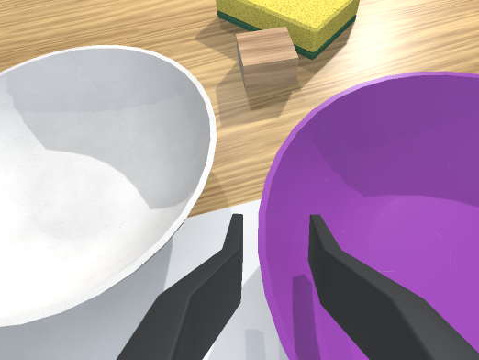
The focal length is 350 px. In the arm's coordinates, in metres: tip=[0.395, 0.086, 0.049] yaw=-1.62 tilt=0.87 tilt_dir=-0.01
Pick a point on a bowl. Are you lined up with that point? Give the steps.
Bowl: at (411, 208)
Spot straight below the gripper: (275, 240)
Gap right in the image: about 0.072 m
Gap up in the image: about 0.027 m
Image right, in the arm's axes = (cos(yaw), sin(yaw)) = (cos(-1.62), sin(-1.62)) = (-0.049, -0.999)
Image up, in the arm's axes = (-sin(yaw), cos(yaw)) = (0.999, -0.049)
Move = gap right * image right + gap up * image up = 0.072 * (-0.049, -0.999) + 0.027 * (0.999, -0.049) = (0.023, -0.073) m
Goal = tip + move = (0.395, 0.086) + (0.023, -0.073) = (0.418, 0.013) m
Distance to move = sqrt(0.023^2 + (-0.073)^2) = 0.077 m
Lined up (within 0.02 m)? 0.077 >= 0.02, so no
